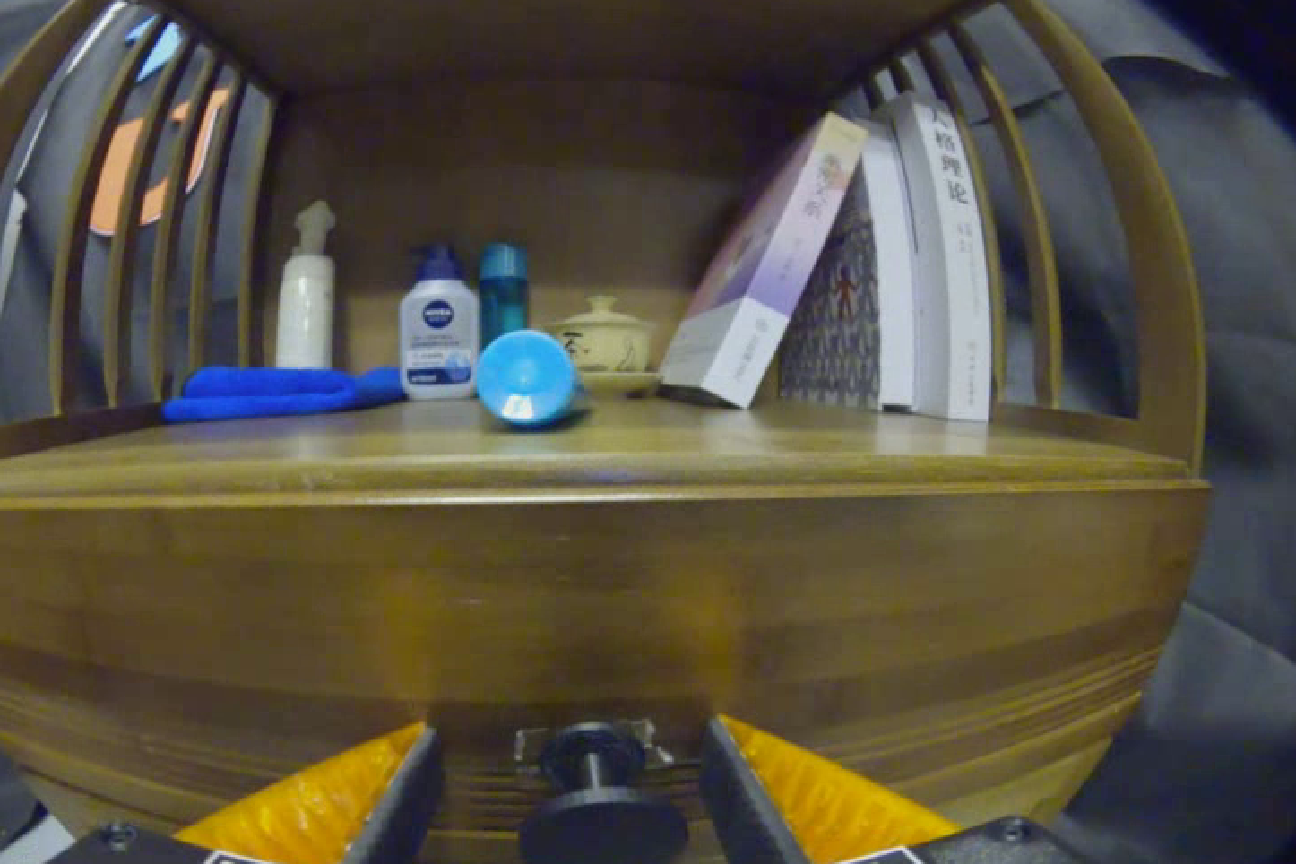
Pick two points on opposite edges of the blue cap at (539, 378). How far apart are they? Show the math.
Real span ~ 3.1 cm
Edge pixels: (475, 378), (576, 378)
Span in pixels = 576 - 475 = 101 px
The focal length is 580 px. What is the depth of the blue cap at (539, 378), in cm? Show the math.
Depth = focal length * real span / span in pixels = 580 * 3.1 / 101 = 17.8 cm
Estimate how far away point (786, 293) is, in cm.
28.3
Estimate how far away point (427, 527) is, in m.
0.12
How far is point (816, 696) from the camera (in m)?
0.14
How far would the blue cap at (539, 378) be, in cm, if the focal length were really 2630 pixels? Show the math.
Depth = focal length * real span / span in pixels = 2630 * 3.1 / 101 = 80.7 cm
